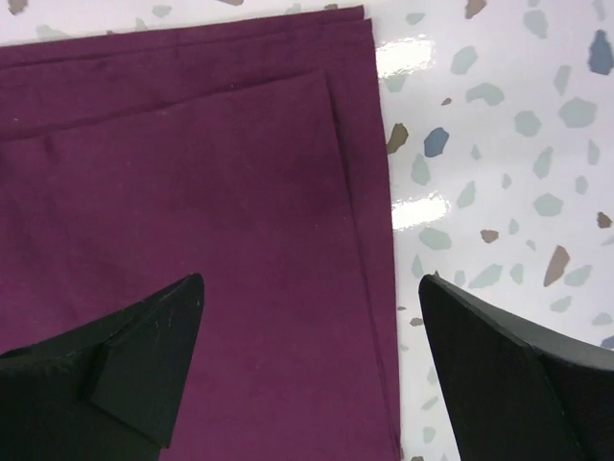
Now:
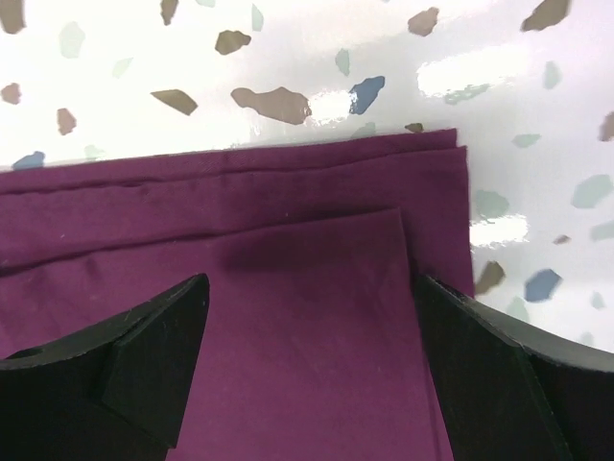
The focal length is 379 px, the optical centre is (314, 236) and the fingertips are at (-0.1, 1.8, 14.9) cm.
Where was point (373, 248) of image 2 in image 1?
[305, 109]
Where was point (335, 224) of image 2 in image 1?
[273, 89]
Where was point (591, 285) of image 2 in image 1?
[470, 139]
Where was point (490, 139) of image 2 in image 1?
[389, 14]
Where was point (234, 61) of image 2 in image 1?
out of view
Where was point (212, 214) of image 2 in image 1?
[165, 85]
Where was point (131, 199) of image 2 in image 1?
[89, 73]
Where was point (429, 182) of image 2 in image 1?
[345, 51]
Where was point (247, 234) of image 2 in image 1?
[197, 101]
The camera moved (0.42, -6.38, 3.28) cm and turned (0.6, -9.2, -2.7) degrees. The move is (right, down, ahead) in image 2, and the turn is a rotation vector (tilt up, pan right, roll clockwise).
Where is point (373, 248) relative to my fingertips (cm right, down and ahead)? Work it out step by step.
Match in image 1: (305, 109)
Lens distortion: small
With the camera's turn undone = (305, 109) rotated by (-0.6, 9.2, 2.7) degrees = (372, 113)
Parallax in y = 113 - 248 = -135 px
Pixels from centre = 113 - 236 = -123 px
Depth = (focal length × move down - pixels from centre × move ahead) / parallax = (379 × (-6.38) - (-123) × 3.28) / (-135) = (-2418.02 - (-403.44)) / (-135) = -2014.58 / (-135) = 14.9 cm
Right of the camera = (x - centre x) × depth / focal length = (373 - 314) × 14.9 / 379 = 2.3 cm
Down from the camera = (y - centre y) × depth / focal length = (248 - 236) × 14.9 / 379 = 0.5 cm
Offset = (right, down, depth) - fingertips = (2.3, 0.5, 14.9) - (-0.1, 1.8, 14.9) = (2.4, -1.3, 0.0) cm
Between the fingers? maybe
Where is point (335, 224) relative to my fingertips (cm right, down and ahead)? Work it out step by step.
Match in image 1: (273, 89)
Lens distortion: small
With the camera's turn undone = (273, 89) rotated by (-0.6, 9.2, 2.7) degrees = (341, 94)
Parallax in y = 94 - 224 = -130 px
Pixels from centre = 94 - 236 = -142 px
Depth = (focal length × move down - pixels from centre × move ahead) / parallax = (379 × (-6.38) - (-142) × 3.28) / (-130) = (-2418.02 - (-465.76)) / (-130) = -1952.26 / (-130) = 15.0 cm
Right of the camera = (x - centre x) × depth / focal length = (335 - 314) × 15.0 / 379 = 0.8 cm
Down from the camera = (y - centre y) × depth / focal length = (224 - 236) × 15.0 / 379 = -0.5 cm
Offset = (right, down, depth) - fingertips = (0.8, -0.5, 15.0) - (-0.1, 1.8, 14.9) = (0.9, -2.3, 0.1) cm
Between the fingers? no
